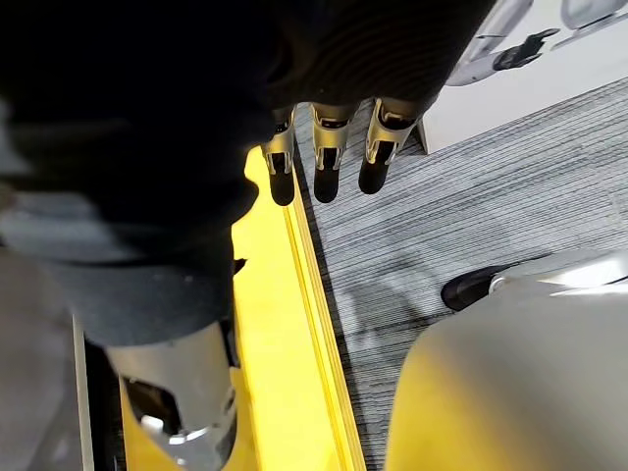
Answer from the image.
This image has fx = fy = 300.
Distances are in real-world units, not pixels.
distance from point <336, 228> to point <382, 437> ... 437 mm
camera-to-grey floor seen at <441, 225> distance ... 575 mm
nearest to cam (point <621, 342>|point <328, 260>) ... Point <621, 342>
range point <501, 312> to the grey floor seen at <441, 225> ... 442 mm
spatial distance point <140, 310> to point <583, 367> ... 162 mm
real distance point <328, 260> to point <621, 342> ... 555 mm
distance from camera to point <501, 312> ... 168 mm
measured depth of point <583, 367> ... 118 mm
